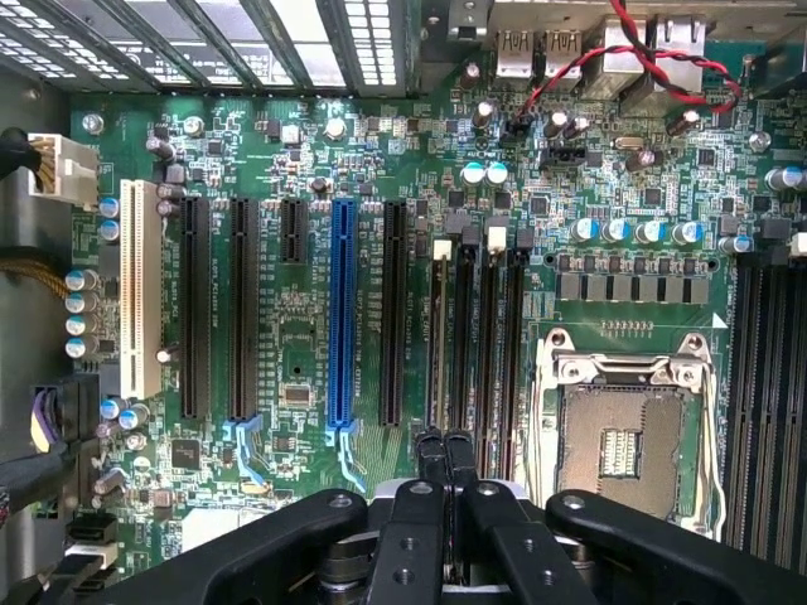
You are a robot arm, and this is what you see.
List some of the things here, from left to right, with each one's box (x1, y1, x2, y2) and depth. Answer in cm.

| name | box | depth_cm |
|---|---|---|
| white power connector | [28, 134, 98, 210] | 19.1 |
| white power connector | [64, 542, 119, 570] | 20.9 |
| green computer motherboard | [72, 67, 807, 575] | 20.2 |

